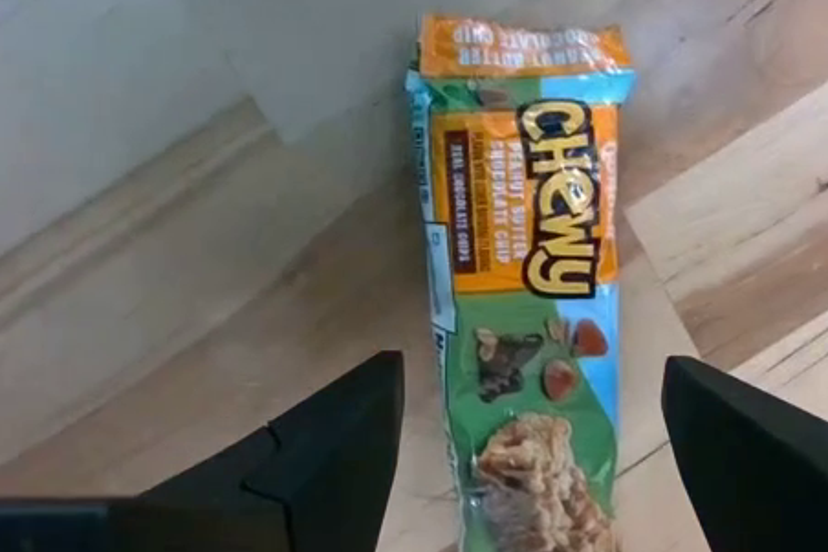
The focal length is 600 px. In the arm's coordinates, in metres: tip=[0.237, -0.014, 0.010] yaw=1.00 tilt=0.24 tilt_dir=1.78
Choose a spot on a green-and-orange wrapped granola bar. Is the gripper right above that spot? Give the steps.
Green-and-orange wrapped granola bar: at (533, 314)
Where the gripper would land: (546, 385)
Offset right in the image ≈ -0.003 m
Offset up in the image ≈ 0.014 m
Image right, in the arm's axes = (cos(yaw), sin(yaw)) = (cos(1.00), sin(1.00)) = (0.540, 0.841)
Image up, in the arm's axes = (-sin(yaw), cos(yaw)) = (-0.841, 0.540)
Move = offset right · image right + offset up · image up = -0.003 · (0.540, 0.841) + 0.014 · (-0.841, 0.540) = (-0.013, 0.005) m
Target = tip + move = (0.237, -0.014) + (-0.013, 0.005) = (0.224, -0.009) m
Length of the move = √((-0.013)² + 0.005²) = 0.014 m
Lined up (within 0.02 m)? 0.014 < 0.02, so yes
